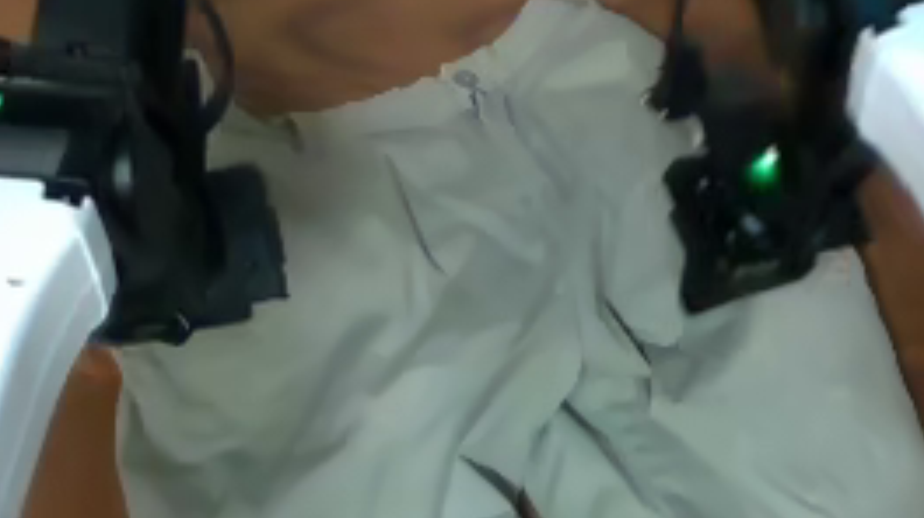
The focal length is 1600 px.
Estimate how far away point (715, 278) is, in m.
0.802
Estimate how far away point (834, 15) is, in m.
0.659
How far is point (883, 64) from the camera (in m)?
0.638
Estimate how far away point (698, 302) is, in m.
0.884
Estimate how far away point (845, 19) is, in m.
0.648
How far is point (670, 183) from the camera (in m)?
0.812
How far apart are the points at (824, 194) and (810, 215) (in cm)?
1.7
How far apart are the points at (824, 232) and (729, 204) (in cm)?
5.5
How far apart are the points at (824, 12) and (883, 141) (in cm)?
6.0
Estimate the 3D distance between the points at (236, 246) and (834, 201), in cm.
28.9
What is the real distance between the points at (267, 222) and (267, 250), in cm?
1.3
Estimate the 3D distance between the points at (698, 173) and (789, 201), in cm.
5.4
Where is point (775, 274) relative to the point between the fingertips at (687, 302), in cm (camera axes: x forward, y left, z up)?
-8.1, -3.6, 0.6
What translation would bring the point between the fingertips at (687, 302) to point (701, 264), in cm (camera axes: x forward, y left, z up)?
-9.5, 0.3, 0.9
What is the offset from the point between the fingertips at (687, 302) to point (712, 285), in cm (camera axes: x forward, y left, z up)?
-9.6, -0.2, -0.2
